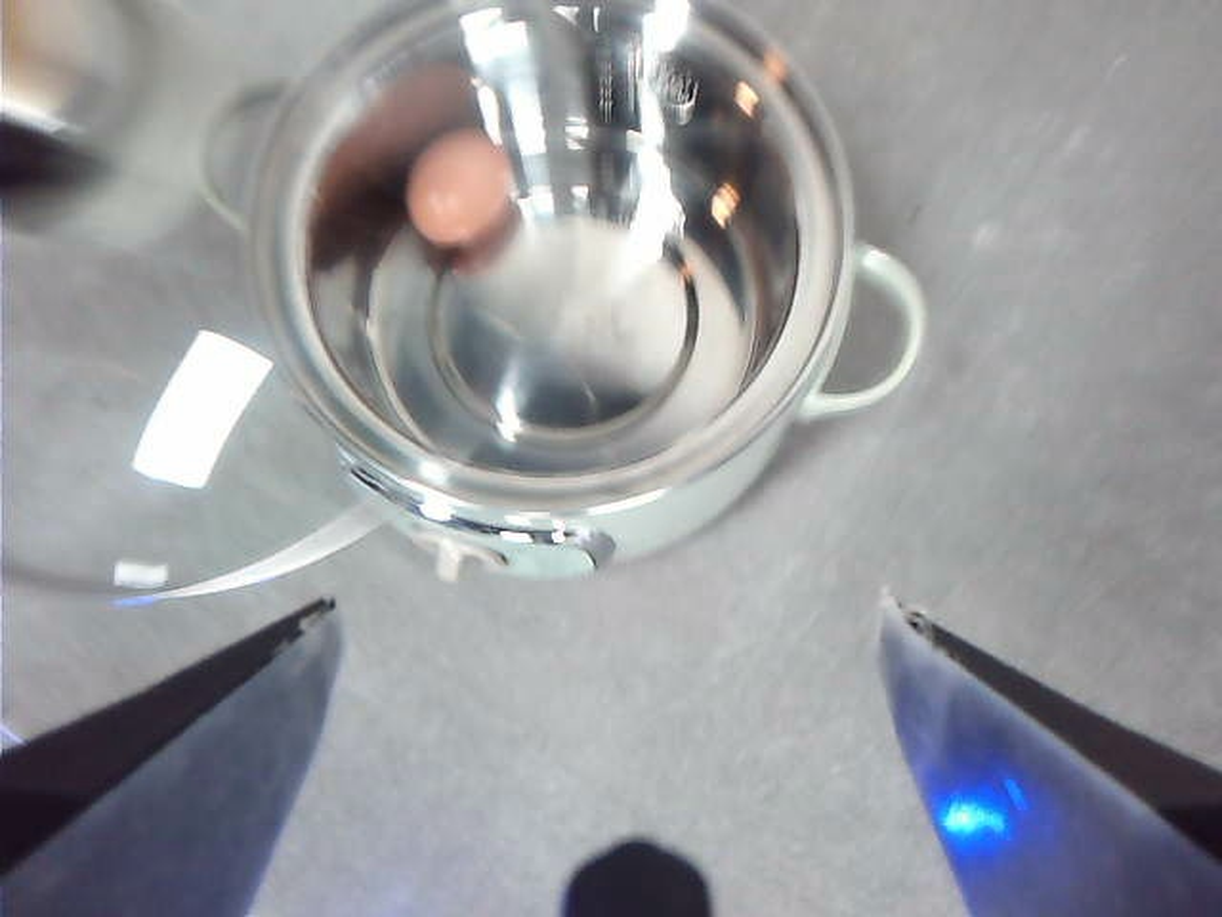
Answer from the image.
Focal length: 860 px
Relative to the camera, the reddish-brown egg located at x=461, y=186 sits at a depth of 0.40m.
For the reddish-brown egg located at x=461, y=186, the width is 0.06m.
